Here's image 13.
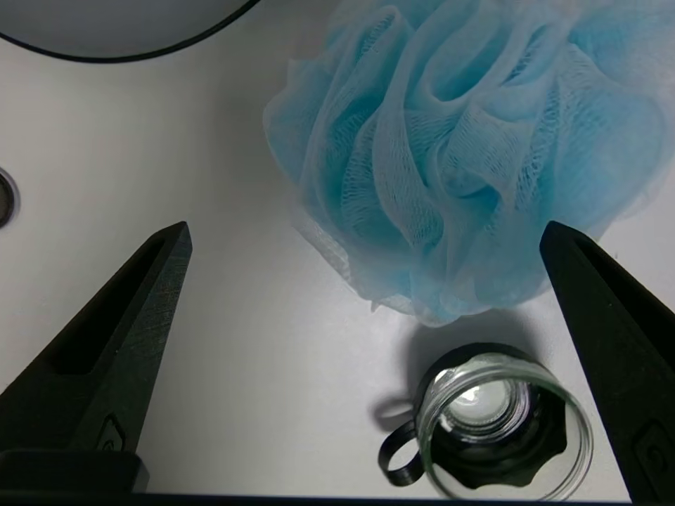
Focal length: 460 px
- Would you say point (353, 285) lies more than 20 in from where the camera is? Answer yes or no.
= No
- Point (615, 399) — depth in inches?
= 3.7
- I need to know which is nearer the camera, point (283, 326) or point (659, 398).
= point (659, 398)
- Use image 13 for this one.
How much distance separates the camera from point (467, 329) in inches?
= 10.0
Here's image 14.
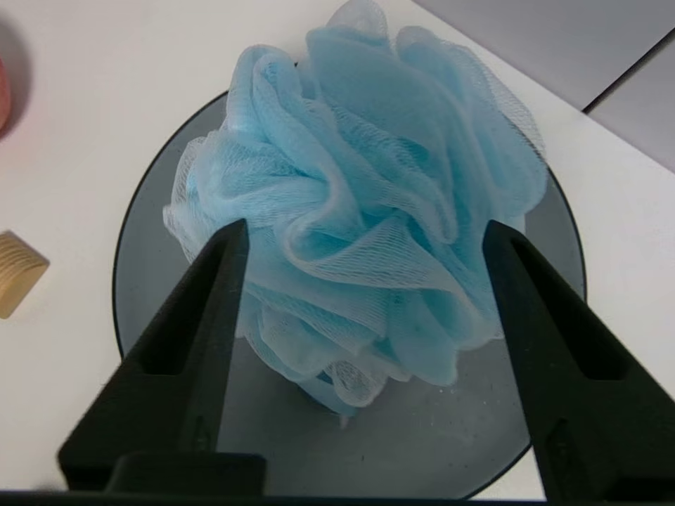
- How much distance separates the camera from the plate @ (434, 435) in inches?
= 9.2
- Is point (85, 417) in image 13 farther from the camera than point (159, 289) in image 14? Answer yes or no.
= No
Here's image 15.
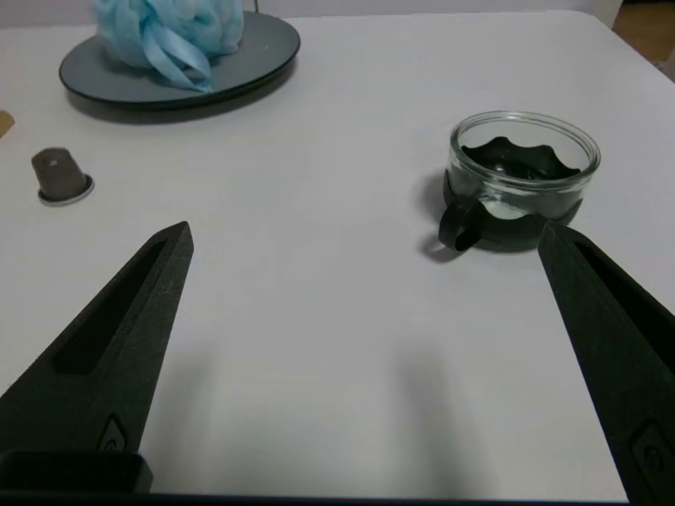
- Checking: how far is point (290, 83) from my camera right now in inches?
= 17.7
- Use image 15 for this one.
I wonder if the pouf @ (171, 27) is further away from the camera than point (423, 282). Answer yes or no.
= Yes
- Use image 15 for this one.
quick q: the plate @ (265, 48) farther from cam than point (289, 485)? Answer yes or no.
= Yes
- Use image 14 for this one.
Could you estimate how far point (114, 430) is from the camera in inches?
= 2.8
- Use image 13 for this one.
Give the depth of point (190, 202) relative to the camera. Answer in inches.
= 9.6
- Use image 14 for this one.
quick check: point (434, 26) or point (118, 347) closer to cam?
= point (118, 347)
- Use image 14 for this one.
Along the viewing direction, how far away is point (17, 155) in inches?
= 10.7
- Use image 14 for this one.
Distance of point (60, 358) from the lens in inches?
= 9.6
